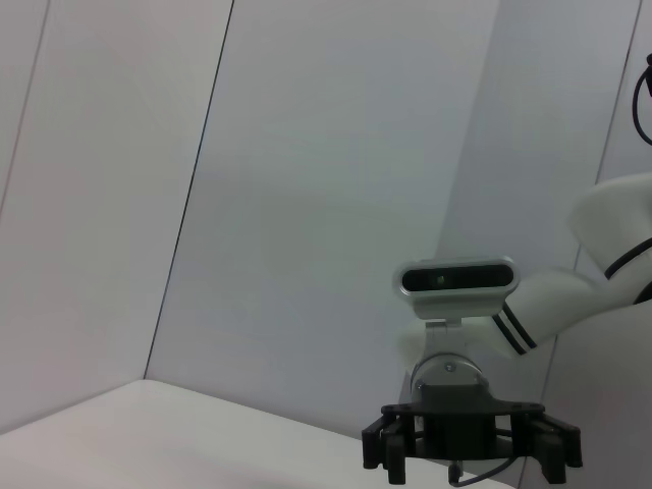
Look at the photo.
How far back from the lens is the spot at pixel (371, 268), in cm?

98.2 cm.

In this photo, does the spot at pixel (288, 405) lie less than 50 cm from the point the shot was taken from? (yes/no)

No.

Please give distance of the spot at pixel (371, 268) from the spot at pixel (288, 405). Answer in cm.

25.4 cm.

